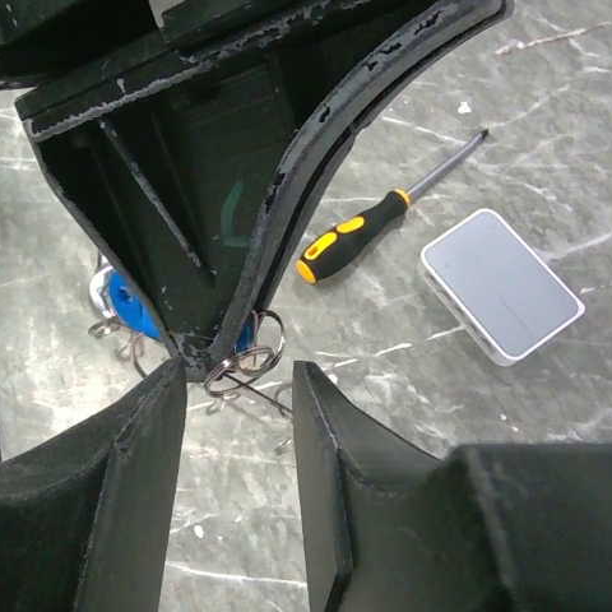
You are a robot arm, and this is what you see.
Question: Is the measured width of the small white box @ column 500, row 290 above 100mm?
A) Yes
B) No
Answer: B

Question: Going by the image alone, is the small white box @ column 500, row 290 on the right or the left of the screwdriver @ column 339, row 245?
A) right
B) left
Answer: A

